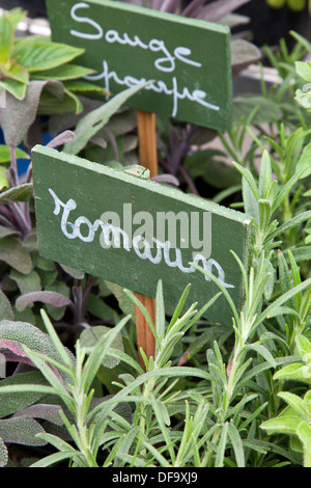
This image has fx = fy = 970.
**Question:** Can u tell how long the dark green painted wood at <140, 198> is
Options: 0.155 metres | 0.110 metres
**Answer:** 0.110 metres

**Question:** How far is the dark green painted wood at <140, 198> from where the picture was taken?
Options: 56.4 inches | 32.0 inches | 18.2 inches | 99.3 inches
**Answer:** 18.2 inches

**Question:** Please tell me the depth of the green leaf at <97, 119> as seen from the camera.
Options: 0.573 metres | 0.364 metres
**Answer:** 0.573 metres

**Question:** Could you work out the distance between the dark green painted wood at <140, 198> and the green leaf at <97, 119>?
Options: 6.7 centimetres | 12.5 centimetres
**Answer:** 12.5 centimetres

